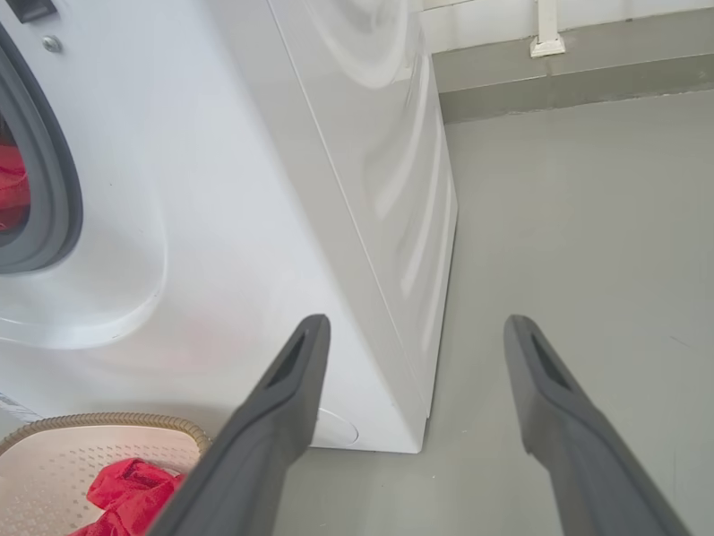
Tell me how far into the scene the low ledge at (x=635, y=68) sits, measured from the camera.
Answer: 29.3 in
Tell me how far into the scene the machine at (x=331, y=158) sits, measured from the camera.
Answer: 10.4 in
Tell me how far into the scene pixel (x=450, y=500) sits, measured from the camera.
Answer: 16.4 in
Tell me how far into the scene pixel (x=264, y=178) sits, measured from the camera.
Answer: 8.7 in
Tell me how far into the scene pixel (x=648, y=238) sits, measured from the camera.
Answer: 21.6 in
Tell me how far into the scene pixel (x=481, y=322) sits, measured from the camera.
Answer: 21.5 in
